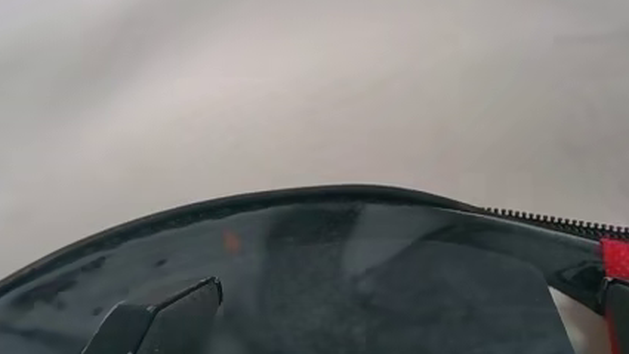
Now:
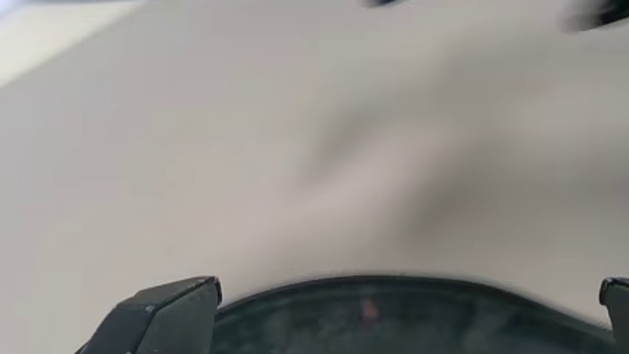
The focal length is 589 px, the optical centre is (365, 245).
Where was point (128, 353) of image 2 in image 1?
on the gripper
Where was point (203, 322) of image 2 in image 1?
on the gripper
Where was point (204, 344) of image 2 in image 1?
on the gripper
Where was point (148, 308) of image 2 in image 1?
on the gripper
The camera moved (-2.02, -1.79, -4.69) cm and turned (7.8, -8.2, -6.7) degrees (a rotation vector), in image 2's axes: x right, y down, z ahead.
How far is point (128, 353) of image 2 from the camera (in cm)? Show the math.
Match in image 1: it moves with the camera, so can't triangulate
Estimated depth ≈ 6.8 cm
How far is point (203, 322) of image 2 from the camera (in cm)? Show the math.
Match in image 1: it moves with the camera, so can't triangulate
Estimated depth ≈ 9.4 cm
